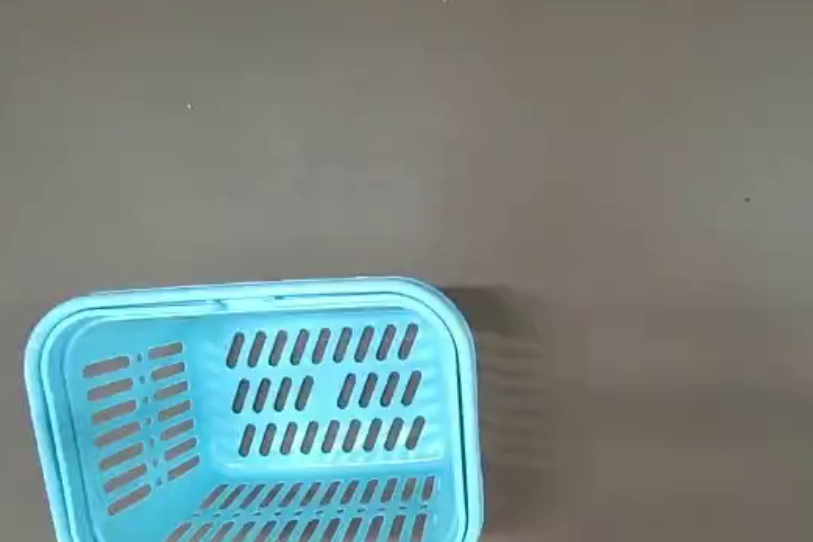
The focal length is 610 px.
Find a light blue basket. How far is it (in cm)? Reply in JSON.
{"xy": [259, 422], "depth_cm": 61.9}
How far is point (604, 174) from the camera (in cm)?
57.3
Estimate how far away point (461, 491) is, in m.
0.445
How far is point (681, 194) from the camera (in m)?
0.576
